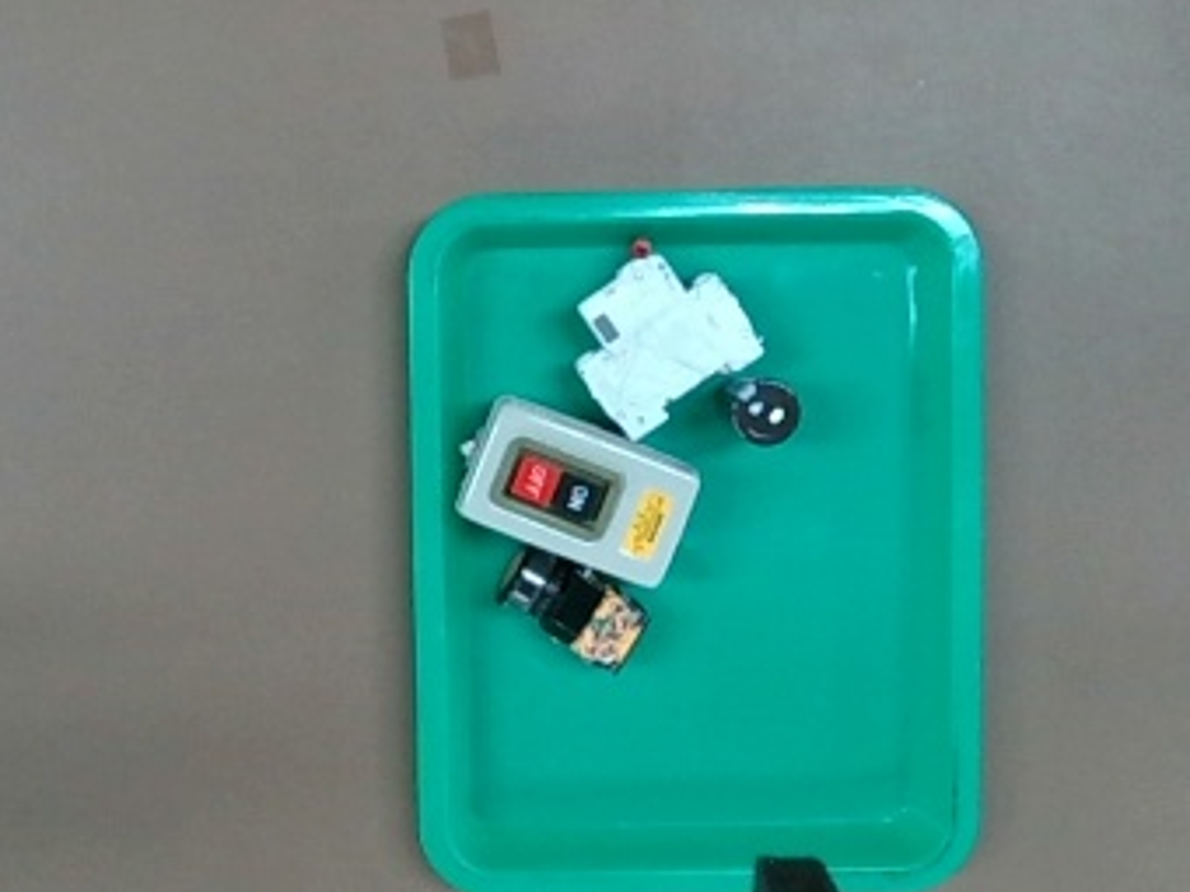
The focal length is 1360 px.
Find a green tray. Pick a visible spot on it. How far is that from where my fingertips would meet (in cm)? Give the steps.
Where the fingertips would meet: at (359, 887), depth ≈ 16.4 cm
Green tray: at (796, 708), depth ≈ 65.7 cm
Ahead = object depth − fingertip depth = 65.7 − 16.4 = 49.3 cm
Right of the fingertips ≈ 18.1 cm
Down from the fingertips ≈ 9.9 cm
Straight-line distance = √(ahead² + right² + down²) = √(49.3² + 18.1² + 9.9²) = 53.4 cm
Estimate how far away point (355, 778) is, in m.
0.664
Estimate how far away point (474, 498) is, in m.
0.601
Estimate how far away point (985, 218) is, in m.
0.644
